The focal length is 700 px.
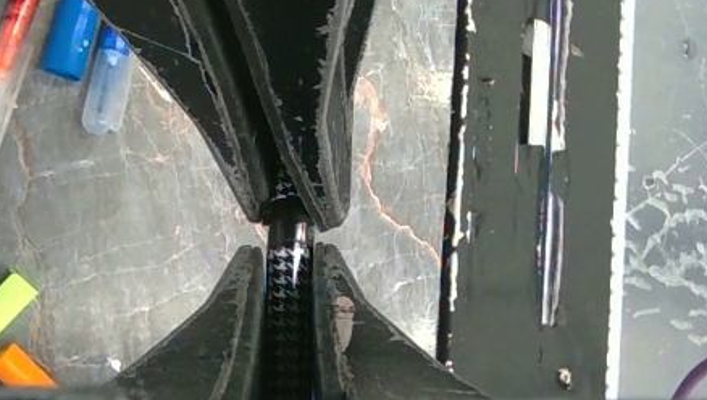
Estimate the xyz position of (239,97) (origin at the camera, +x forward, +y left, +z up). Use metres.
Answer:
(0.114, 0.019, 0.017)

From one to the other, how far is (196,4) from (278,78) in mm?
17

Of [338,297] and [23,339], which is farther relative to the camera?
[23,339]

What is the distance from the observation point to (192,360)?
0.283ft

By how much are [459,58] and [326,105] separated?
26.4 centimetres

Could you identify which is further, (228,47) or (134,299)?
(134,299)

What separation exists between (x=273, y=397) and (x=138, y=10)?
70mm

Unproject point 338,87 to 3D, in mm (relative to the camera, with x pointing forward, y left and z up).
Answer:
(114, 3, 18)

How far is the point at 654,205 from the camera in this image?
43.9 cm

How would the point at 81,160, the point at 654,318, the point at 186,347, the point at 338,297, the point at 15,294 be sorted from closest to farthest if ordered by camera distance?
the point at 186,347 → the point at 338,297 → the point at 15,294 → the point at 81,160 → the point at 654,318

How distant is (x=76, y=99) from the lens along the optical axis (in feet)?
0.862

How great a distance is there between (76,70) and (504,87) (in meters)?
0.224

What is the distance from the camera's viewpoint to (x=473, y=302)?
0.368 m

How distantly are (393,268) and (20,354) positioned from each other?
17.1 cm

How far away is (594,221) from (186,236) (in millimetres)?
241

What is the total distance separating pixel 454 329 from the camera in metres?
0.361

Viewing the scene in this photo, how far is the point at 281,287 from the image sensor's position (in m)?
0.134

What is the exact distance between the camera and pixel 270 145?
12.9cm

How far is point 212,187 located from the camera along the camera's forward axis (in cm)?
29.3

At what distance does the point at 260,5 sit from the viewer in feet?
0.296

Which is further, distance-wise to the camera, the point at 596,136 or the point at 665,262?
the point at 665,262

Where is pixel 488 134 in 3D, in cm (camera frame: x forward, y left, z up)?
(37.3, -7.0, 3.5)

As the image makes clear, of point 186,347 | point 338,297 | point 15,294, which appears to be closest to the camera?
point 186,347
